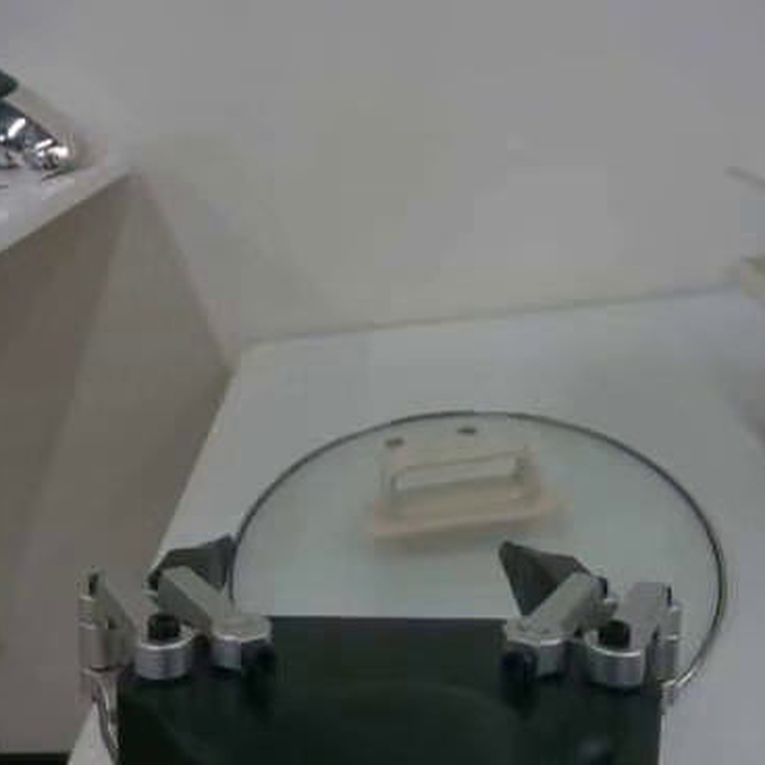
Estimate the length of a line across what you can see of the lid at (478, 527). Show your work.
True span ≈ 27.8 cm
Edge pixels: (265, 494), (721, 565)
Span in the image = √((721 - 265)² + (565 - 494)²) = 461 px
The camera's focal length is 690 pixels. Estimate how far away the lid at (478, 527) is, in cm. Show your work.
Depth = focal length · true span / span in the image = 690 · 27.8 / 461 = 41.6 cm
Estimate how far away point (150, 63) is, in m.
0.587
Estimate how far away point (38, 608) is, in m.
0.922
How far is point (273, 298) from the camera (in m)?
0.684
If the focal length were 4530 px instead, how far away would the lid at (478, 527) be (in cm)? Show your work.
Depth = focal length · true span / span in the image = 4530 · 27.8 / 461 = 273.2 cm
